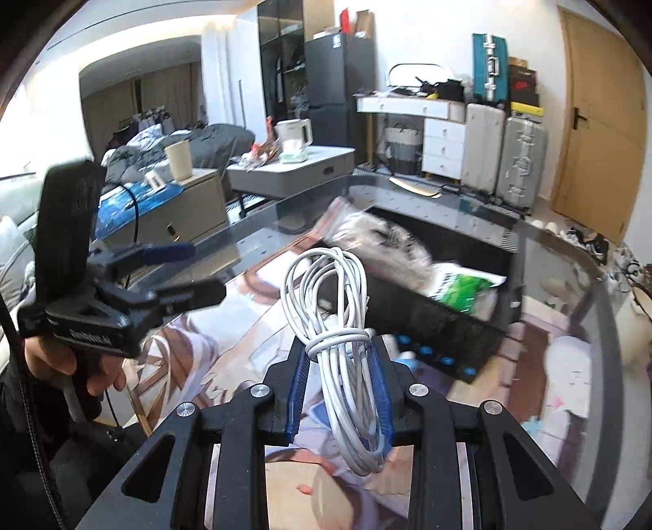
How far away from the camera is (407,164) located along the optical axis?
199.2cm

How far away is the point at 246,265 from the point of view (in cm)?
33.6

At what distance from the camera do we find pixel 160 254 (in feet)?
0.631

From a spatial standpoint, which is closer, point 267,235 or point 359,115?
point 267,235

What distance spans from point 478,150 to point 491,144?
12.4 centimetres

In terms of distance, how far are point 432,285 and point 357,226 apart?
9.0 centimetres

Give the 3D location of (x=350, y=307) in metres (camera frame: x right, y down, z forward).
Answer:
(0.006, 0.012, 0.117)

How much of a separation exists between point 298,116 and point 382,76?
1012 mm

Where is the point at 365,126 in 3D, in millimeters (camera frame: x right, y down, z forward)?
(272, -1542, 2126)

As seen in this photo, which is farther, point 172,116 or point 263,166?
point 172,116

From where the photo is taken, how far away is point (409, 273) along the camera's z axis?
0.737 feet

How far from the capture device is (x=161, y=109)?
110.60 inches

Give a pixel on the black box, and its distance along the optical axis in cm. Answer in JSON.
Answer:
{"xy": [431, 318], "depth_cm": 17.4}

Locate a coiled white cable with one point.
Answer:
(334, 309)

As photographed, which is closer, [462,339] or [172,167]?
[462,339]

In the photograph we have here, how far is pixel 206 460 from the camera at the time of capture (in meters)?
0.058

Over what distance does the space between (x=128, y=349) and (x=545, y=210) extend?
8.333ft

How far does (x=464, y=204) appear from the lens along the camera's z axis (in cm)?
50.9

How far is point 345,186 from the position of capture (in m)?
0.616
